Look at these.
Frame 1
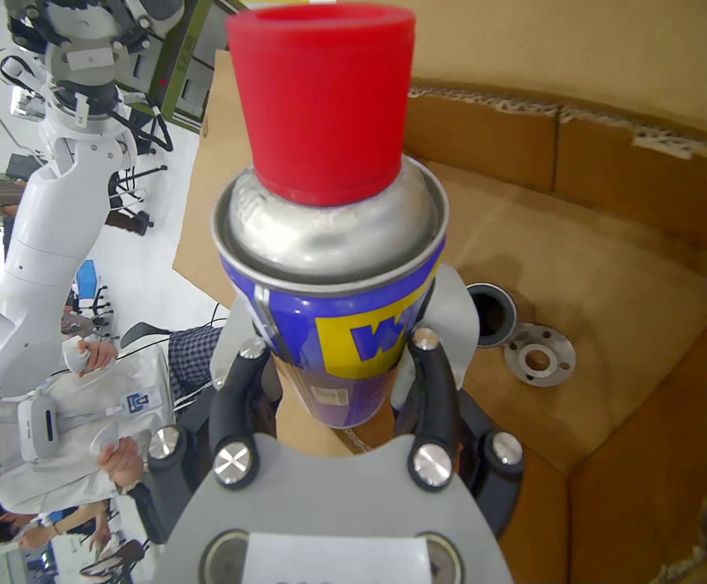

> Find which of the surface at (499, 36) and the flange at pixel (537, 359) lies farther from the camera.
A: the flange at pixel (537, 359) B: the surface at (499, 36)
A: the flange at pixel (537, 359)
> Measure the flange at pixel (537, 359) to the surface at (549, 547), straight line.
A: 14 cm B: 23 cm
A: 14 cm
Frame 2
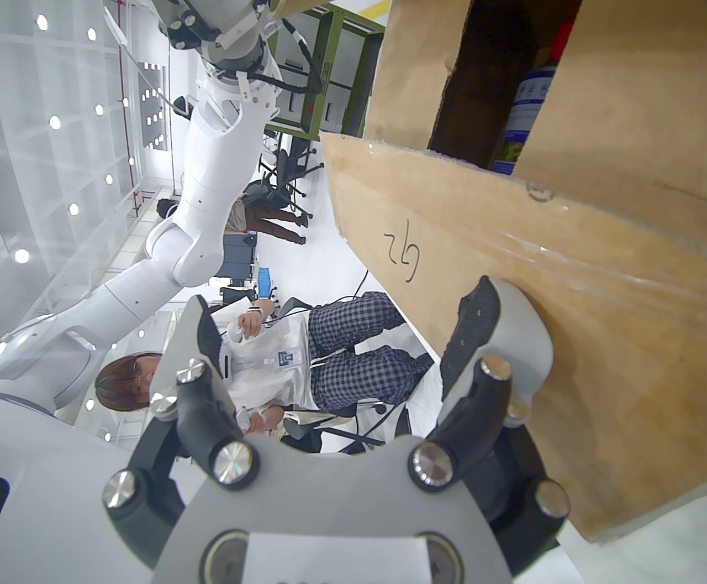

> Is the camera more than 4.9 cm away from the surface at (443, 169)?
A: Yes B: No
A: Yes
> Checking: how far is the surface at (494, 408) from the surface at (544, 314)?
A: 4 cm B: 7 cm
A: 4 cm
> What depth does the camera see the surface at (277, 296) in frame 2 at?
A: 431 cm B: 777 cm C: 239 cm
A: 431 cm
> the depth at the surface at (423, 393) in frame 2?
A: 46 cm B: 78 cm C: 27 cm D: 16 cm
B: 78 cm
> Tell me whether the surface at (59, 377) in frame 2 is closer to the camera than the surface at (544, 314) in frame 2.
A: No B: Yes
A: No
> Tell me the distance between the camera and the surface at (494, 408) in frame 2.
6 cm.
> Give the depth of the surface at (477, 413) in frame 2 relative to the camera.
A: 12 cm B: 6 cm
B: 6 cm
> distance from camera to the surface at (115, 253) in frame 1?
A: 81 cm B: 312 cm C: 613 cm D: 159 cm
B: 312 cm
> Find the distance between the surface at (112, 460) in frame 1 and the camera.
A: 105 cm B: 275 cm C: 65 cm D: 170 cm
C: 65 cm
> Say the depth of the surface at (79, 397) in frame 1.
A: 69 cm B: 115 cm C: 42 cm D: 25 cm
A: 69 cm
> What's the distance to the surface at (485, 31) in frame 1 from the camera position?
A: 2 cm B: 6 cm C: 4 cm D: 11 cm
D: 11 cm
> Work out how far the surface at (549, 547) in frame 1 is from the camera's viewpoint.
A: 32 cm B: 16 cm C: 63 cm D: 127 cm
B: 16 cm
